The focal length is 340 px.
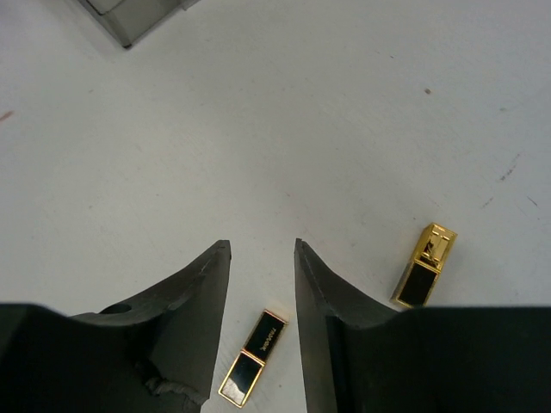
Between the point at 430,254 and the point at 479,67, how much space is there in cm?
21.5

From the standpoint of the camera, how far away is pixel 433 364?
3.1 cm

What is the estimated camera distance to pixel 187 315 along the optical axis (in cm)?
8.1

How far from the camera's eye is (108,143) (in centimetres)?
36.7

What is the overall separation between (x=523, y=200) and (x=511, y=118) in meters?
0.085

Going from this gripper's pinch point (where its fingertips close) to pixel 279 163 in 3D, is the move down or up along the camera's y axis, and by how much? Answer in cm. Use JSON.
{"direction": "up", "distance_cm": 6.5}

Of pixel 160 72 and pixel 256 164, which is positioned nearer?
pixel 256 164

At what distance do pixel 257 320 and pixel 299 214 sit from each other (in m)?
0.103

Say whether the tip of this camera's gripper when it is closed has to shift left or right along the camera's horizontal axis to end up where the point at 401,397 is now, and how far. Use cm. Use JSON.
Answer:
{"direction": "right", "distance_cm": 2.0}

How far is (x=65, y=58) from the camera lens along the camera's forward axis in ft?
1.344

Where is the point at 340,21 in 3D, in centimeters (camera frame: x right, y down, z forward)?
(7.4, -21.7, 38.3)

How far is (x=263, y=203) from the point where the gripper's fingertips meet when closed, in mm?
180

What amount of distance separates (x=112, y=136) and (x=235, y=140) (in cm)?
13.9

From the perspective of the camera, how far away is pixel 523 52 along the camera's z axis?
347 millimetres

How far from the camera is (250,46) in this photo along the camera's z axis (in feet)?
1.266

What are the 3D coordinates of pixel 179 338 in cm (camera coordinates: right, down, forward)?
(-2.1, 2.8, 7.4)

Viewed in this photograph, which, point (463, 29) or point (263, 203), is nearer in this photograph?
point (263, 203)

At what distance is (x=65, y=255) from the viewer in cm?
33.3

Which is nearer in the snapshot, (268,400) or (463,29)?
(268,400)

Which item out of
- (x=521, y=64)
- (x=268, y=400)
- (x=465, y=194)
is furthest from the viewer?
(x=521, y=64)

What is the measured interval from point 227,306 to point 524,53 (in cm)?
39.4

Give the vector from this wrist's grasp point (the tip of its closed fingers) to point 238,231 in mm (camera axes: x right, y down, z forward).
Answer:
(-29, 3, 172)

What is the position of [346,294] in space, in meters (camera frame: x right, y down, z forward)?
(0.018, 0.022, 0.088)

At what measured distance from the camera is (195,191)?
33.9 centimetres

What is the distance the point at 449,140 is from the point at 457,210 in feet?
0.234

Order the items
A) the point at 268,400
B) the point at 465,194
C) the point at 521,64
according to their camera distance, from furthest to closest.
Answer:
the point at 521,64, the point at 465,194, the point at 268,400

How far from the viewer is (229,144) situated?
1.151 ft
